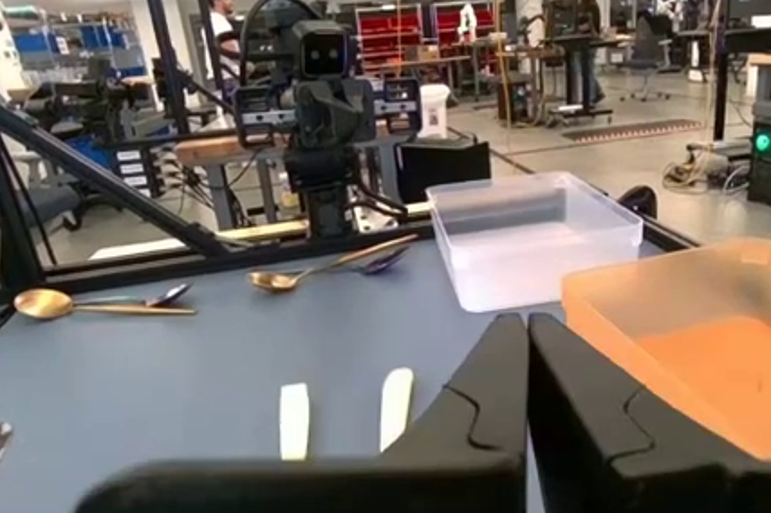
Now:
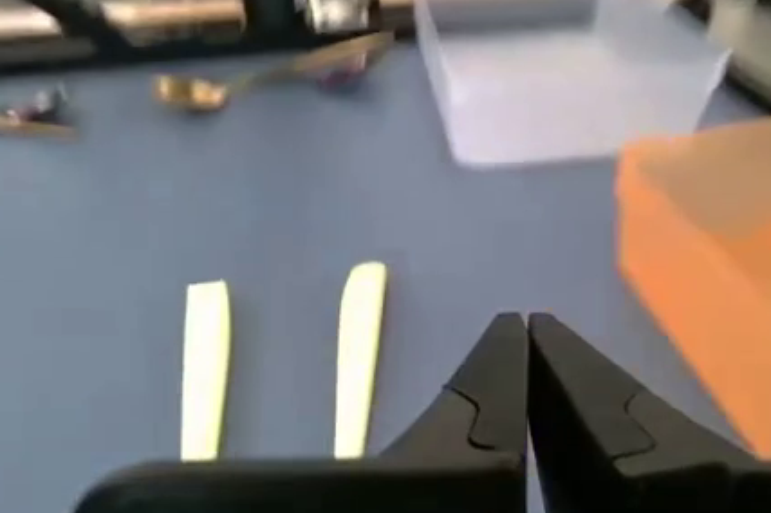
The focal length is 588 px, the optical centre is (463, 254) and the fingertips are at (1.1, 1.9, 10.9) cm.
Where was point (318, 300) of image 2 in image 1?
[367, 395]
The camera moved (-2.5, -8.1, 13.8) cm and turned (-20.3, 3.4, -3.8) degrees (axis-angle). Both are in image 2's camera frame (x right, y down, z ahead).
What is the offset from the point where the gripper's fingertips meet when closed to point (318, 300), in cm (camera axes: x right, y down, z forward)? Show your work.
In image 1: (367, 395)
Lens distortion: small
Without the rotation = (367, 395) rotated by (20.3, -3.4, 3.8) degrees = (330, 176)
Disparity in y = 176 - 300 = -124 px
Pixels from centre = 176 - 254 = -78 px
Depth = (focal length × move down - pixels from centre × move ahead) / disparity = (588 × (-8.1) - (-78) × 13.8) / (-124) = (-4762.8 - (-1076.4)) / (-124) = -3686.4 / (-124) = 29.7 cm
Right of the camera = (x - centre x) × depth / focal length = (318 - 463) × 29.7 / 588 = -7.3 cm
Down from the camera = (y - centre y) × depth / focal length = (300 - 254) × 29.7 / 588 = 2.3 cm
From the fingertips = (right, down, depth) - fingertips = (-7.3, 2.3, 29.7) - (1.1, 1.9, 10.9) = (-8.4, 0.4, 18.8) cm
Is that point where the fingertips would close? no
